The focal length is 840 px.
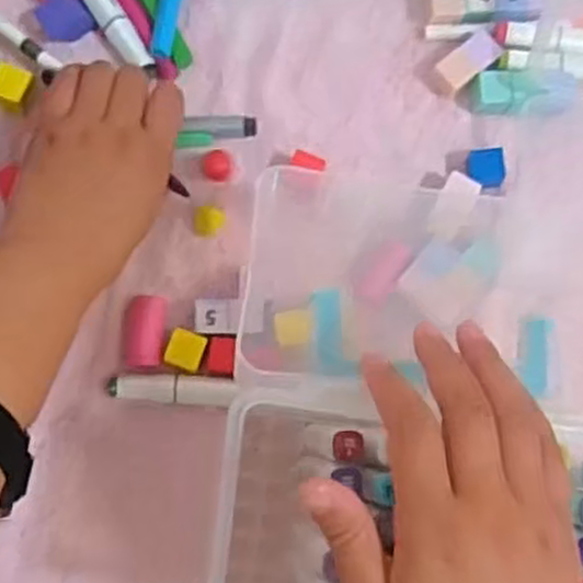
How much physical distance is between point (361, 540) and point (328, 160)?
27.5cm

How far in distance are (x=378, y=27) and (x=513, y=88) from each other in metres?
0.093

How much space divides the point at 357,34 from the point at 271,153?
0.096m

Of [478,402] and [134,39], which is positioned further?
[134,39]

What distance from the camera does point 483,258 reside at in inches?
19.78

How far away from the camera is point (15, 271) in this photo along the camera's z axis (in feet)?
1.266

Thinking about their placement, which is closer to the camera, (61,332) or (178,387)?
(61,332)

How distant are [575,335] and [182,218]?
25.0 cm

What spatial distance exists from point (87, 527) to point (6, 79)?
0.877ft

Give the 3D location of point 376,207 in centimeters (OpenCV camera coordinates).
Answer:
(5.1, -5.0, 51.5)

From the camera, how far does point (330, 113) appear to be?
0.531 meters

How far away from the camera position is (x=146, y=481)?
19.24 inches

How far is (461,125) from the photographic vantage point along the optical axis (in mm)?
535

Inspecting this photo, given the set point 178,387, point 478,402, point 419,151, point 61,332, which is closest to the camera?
point 478,402

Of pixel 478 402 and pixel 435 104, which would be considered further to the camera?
pixel 435 104

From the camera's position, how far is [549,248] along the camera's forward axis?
20.59 inches

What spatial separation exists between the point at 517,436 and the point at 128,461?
0.248 meters

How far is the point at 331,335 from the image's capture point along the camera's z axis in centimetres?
41.3

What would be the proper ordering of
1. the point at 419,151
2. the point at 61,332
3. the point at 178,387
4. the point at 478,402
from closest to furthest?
the point at 478,402 < the point at 61,332 < the point at 178,387 < the point at 419,151

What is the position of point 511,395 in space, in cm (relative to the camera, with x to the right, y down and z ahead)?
(8.8, 4.2, 33.9)

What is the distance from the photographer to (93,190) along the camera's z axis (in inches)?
16.90

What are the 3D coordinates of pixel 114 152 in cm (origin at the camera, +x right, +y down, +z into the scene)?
(-9.4, -7.3, 45.1)

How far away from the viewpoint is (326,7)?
54.4 centimetres
